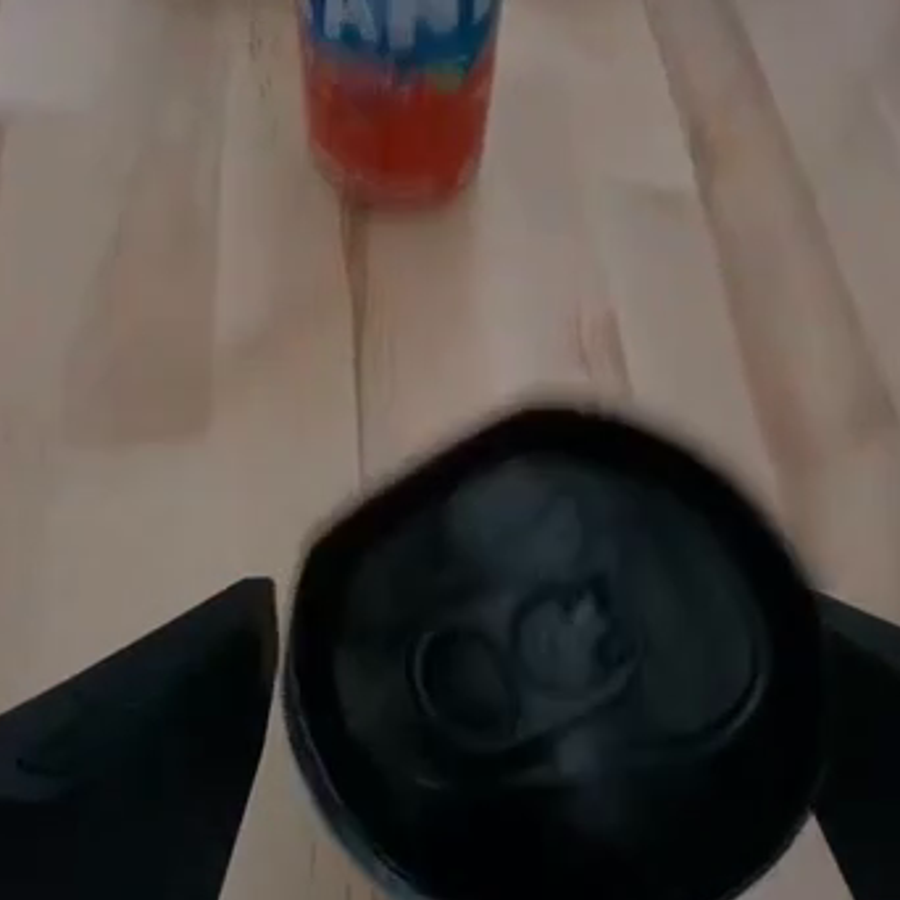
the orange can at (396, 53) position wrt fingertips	left: 1.2 inches, up: 3.5 inches, forward: 7.3 inches
